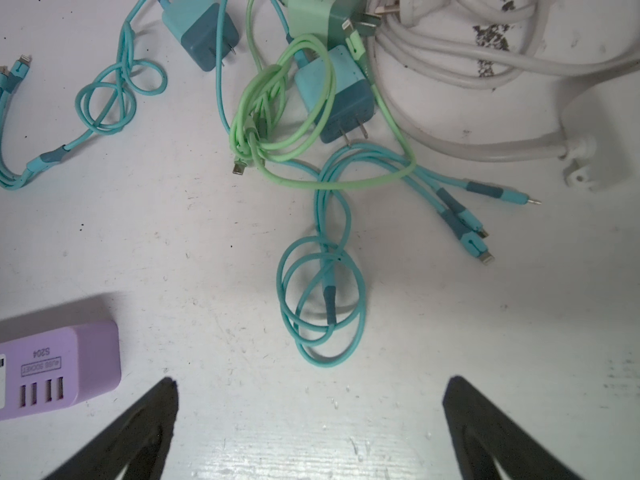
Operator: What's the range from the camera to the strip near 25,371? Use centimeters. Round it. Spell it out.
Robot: eighteen centimetres
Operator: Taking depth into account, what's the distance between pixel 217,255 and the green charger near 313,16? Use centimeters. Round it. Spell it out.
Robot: seventeen centimetres
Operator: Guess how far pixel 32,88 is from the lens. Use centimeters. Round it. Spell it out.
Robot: twenty-six centimetres
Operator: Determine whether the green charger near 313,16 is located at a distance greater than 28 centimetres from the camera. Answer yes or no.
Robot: no
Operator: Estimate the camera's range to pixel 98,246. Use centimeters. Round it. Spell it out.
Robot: twenty-two centimetres
